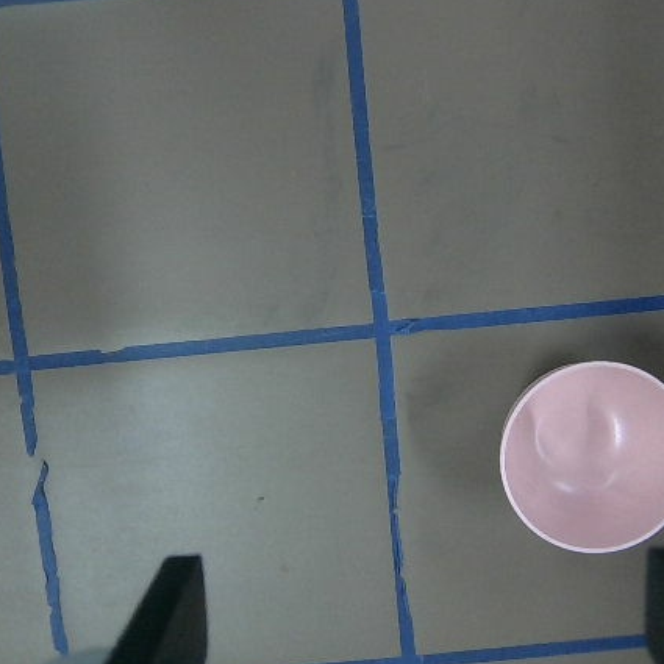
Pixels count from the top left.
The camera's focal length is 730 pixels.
left or right from the fingertips to the small deep pink bowl at (597, 456) = right
gripper advance to level with the small deep pink bowl at (597, 456) = 12.8in
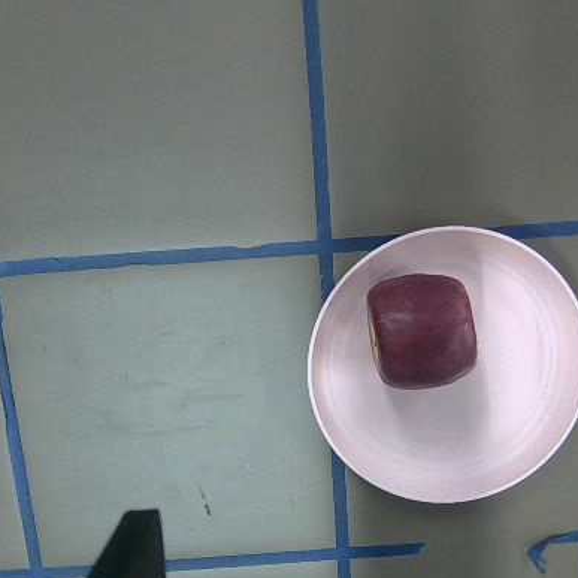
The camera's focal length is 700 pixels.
left or right from the fingertips to the dark red apple = right
gripper advance to level with the wide pink plate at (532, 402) = 13.6in
